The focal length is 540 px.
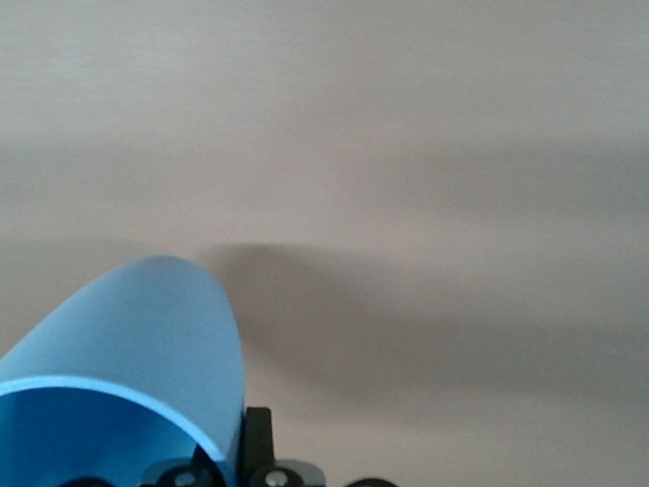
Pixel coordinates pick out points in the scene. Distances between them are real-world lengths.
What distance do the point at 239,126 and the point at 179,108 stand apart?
0.094ft

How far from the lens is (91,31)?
0.231 m

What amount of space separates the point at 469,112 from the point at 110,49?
0.519 feet

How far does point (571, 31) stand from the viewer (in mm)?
219

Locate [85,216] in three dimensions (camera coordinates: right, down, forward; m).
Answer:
(-0.116, -0.013, 0.254)

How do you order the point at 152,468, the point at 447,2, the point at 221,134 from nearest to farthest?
the point at 152,468 < the point at 447,2 < the point at 221,134

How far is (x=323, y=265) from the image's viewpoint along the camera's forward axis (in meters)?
0.251

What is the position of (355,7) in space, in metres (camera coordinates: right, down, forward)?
(0.012, -0.096, 0.222)

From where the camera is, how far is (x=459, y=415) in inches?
10.42

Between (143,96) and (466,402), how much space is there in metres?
0.207

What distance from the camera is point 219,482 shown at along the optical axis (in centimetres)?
12.7

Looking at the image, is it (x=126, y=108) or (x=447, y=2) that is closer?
(x=447, y=2)

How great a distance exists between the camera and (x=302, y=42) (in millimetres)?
227

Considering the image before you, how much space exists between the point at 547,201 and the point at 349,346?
109mm

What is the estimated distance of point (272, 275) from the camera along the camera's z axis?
0.833 ft

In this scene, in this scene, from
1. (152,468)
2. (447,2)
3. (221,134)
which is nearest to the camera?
(152,468)

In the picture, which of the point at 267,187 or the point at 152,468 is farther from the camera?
the point at 267,187

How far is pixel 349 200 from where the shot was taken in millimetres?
242

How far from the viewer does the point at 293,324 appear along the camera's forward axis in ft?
0.851

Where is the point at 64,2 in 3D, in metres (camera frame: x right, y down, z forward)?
(-0.115, -0.107, 0.229)

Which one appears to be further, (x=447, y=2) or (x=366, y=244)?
(x=366, y=244)

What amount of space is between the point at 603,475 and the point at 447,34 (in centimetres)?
21.7
